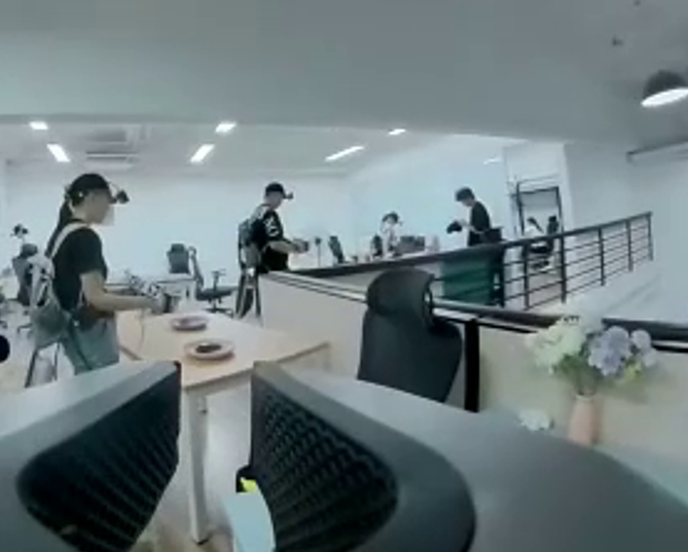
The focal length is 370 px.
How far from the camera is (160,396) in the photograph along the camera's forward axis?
0.312 ft

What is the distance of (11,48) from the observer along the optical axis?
1453 millimetres

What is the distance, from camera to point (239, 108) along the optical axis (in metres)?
2.365

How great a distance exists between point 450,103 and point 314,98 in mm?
1438

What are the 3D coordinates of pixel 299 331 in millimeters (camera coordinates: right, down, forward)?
(-245, 322, 2188)

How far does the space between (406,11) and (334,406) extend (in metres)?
3.788

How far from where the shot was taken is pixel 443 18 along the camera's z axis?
318.8 centimetres

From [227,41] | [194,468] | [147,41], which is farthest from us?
[227,41]

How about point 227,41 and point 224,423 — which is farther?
point 224,423

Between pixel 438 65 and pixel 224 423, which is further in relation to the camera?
pixel 438 65

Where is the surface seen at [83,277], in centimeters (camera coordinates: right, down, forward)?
(-110.4, 5.7, 137.3)

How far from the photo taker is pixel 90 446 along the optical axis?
65 millimetres

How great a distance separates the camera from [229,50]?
7.386ft

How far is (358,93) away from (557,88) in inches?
117.05

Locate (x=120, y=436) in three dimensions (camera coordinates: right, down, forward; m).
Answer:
(-0.048, 0.040, 0.076)

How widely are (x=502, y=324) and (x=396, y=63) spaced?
8.744ft

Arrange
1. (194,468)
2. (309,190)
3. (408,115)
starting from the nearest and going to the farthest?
(194,468)
(408,115)
(309,190)

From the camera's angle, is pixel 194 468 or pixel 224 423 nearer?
pixel 194 468

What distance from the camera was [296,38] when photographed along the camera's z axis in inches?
98.18

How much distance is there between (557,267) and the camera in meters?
4.828

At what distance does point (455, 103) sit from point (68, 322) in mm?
3543

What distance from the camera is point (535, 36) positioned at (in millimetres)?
3846
